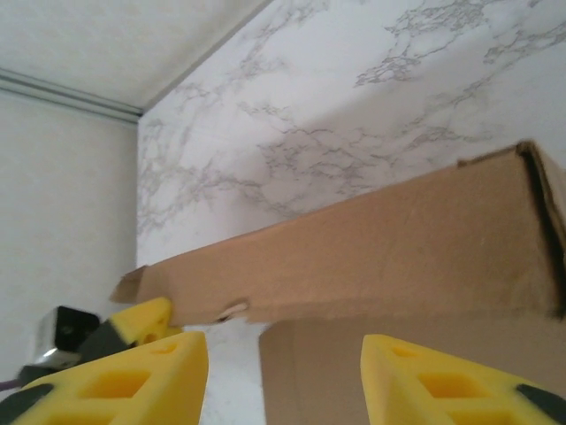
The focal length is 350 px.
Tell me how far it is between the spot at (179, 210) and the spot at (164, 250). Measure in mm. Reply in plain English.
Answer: Somewhere around 84 millimetres.
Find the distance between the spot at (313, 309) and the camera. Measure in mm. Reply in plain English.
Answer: Approximately 154 millimetres.
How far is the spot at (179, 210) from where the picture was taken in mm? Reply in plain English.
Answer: Roughly 588 millimetres from the viewpoint.
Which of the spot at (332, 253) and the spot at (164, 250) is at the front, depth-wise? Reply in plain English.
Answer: The nearer one is the spot at (332, 253).
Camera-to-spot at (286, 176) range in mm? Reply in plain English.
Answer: It's 407 millimetres away.
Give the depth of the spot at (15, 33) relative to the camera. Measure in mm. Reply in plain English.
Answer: Approximately 526 millimetres.
